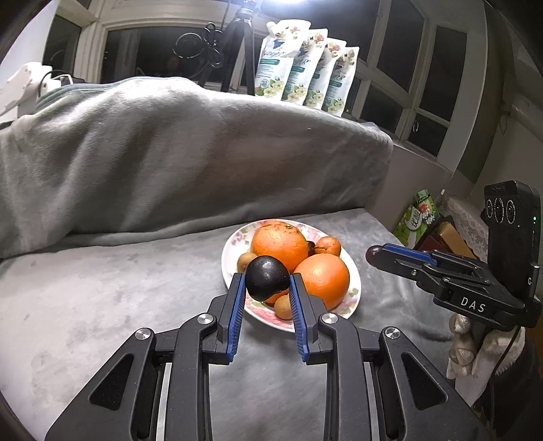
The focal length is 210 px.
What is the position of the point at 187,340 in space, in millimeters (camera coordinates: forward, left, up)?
(66, 30, -43)

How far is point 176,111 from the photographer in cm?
19.7

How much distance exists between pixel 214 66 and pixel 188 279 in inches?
12.51

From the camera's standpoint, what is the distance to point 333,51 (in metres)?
0.374

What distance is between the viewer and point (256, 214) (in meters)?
0.356

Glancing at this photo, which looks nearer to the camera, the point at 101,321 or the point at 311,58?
the point at 101,321

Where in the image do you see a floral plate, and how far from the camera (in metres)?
(231, 244), 0.259 metres

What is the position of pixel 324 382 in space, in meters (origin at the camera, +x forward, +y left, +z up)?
(0.160, -0.057, -0.158)

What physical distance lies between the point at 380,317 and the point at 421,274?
0.144 meters

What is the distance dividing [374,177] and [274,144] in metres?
0.288

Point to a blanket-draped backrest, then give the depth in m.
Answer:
(190, 145), 0.225 m

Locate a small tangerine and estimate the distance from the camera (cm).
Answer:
(328, 246), 26.8 cm

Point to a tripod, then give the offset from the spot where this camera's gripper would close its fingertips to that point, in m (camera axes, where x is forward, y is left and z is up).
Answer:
[248,52], offset (0.127, 0.032, 0.323)

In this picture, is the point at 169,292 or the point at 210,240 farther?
the point at 210,240

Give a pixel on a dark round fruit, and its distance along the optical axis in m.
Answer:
(266, 278), 0.114 m

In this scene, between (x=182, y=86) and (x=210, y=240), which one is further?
(x=210, y=240)

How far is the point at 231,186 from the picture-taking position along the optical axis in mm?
293

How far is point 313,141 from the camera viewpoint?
0.309 metres

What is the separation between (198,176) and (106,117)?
0.144 m

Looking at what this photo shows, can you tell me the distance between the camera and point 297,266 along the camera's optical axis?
233mm

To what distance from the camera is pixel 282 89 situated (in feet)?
1.290

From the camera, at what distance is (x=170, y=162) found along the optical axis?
8.98 inches
